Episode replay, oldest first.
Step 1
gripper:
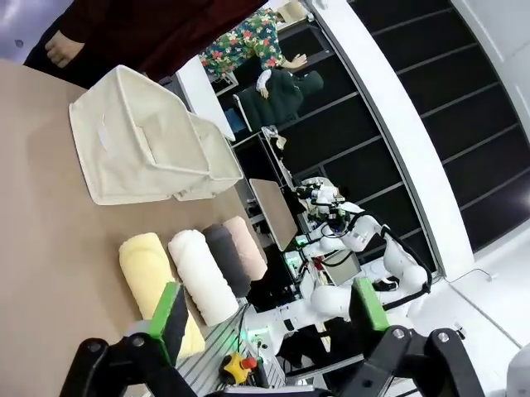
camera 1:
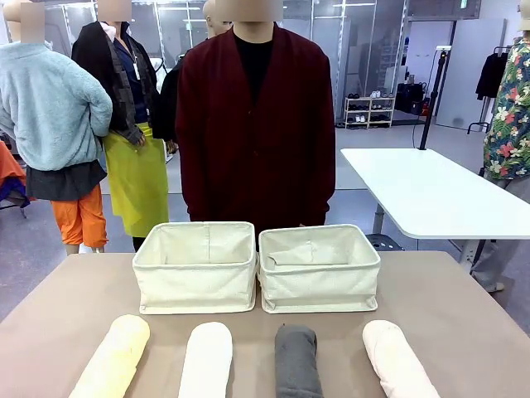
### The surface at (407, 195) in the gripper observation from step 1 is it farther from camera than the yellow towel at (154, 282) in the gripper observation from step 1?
Yes

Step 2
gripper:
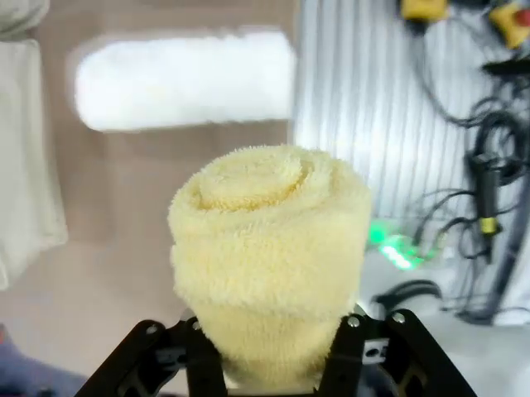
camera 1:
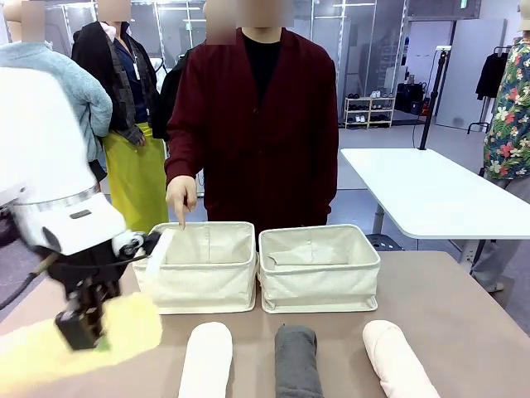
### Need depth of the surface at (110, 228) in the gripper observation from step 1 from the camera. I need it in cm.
48

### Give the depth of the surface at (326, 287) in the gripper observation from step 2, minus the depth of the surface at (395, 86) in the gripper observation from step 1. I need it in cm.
-372

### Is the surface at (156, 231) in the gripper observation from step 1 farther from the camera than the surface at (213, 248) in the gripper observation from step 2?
Yes

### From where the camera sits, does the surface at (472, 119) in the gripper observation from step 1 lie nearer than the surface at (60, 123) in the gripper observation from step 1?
No

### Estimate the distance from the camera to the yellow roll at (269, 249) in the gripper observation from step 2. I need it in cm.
9

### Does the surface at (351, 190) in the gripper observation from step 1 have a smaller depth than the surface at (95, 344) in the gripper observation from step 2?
No

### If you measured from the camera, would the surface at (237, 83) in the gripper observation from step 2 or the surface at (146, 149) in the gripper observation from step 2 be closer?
surface at (237, 83) in the gripper observation from step 2

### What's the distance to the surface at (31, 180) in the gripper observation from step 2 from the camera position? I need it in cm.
28

